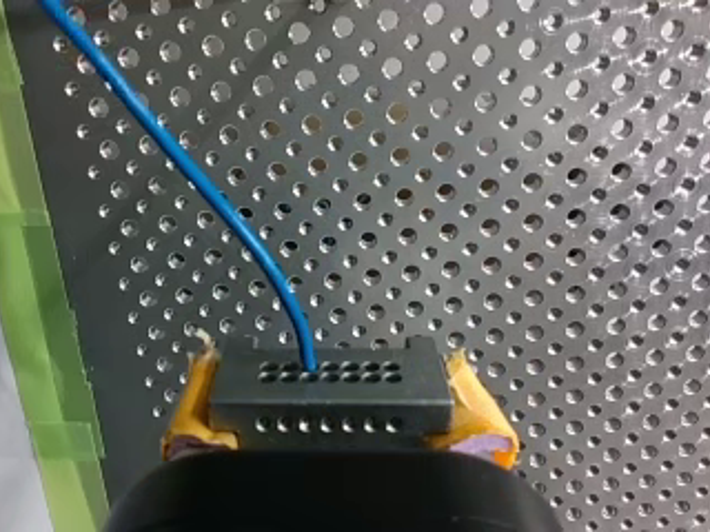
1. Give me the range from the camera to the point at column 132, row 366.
36.6cm.
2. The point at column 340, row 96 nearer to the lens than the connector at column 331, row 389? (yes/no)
No.
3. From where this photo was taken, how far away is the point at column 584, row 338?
35.4cm.
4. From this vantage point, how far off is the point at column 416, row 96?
31.2cm.
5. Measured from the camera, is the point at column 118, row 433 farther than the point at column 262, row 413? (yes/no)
Yes.
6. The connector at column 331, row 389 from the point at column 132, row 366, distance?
28.4cm.
